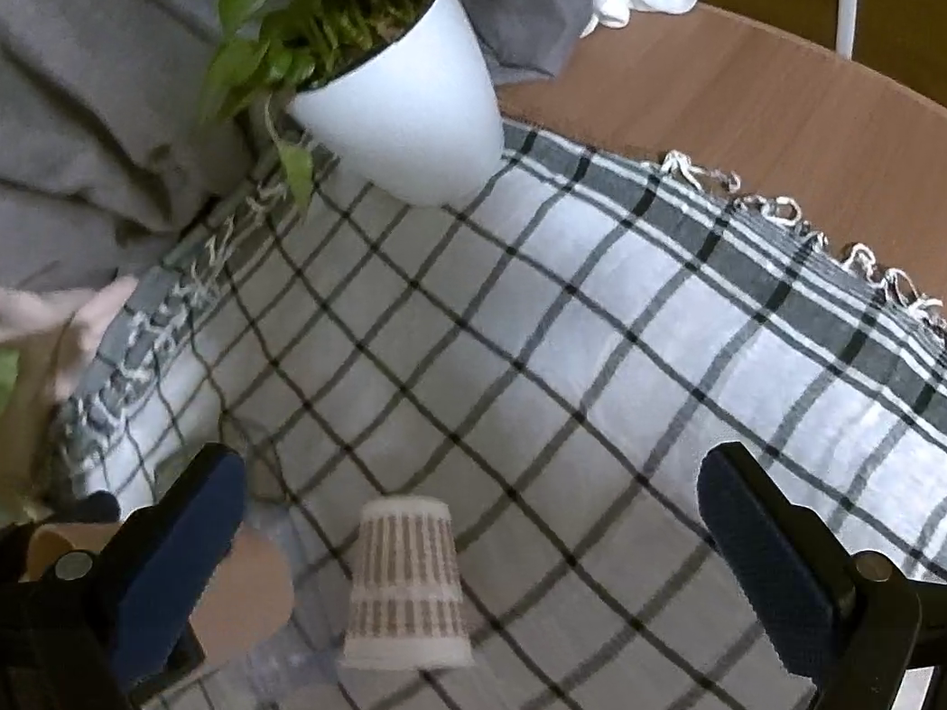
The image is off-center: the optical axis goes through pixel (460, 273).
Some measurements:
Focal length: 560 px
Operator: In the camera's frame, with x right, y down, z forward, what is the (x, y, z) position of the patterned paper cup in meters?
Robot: (-0.032, 0.164, 0.235)
